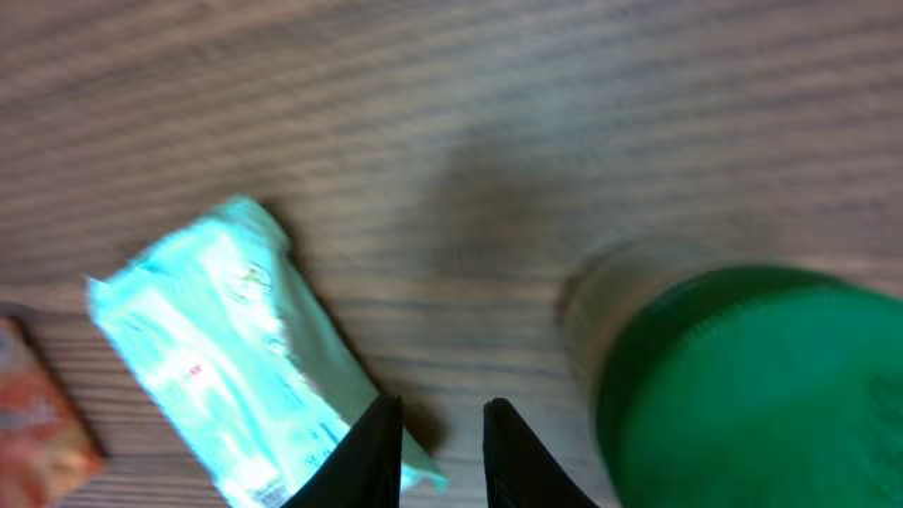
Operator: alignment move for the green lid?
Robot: 51 mm right, then 18 mm up
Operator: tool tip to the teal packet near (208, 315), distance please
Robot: 99 mm
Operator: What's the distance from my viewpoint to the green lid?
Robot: 76 mm
